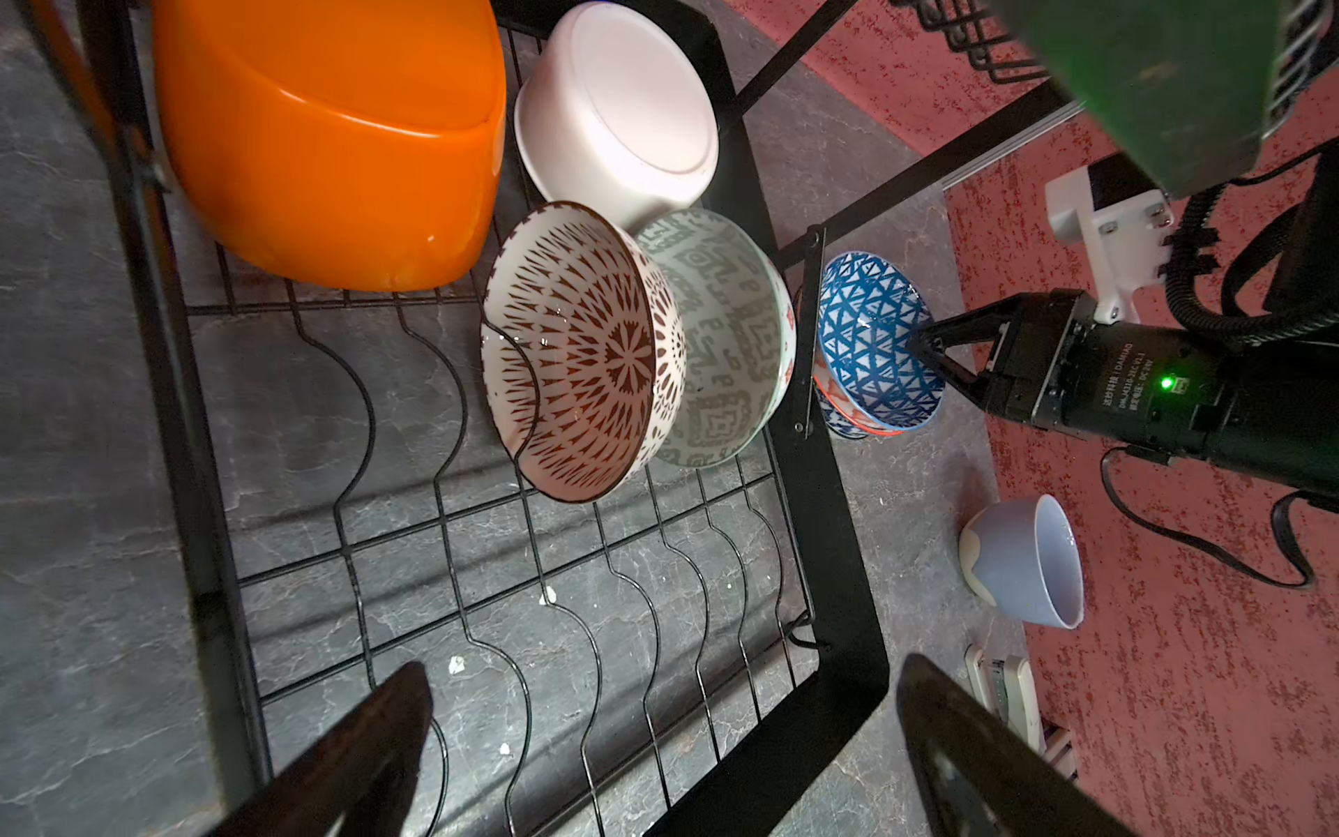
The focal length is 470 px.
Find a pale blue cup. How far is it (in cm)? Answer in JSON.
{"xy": [1029, 566], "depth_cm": 43.0}
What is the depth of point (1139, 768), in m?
0.52
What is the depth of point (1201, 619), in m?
0.49
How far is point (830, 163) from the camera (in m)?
0.50
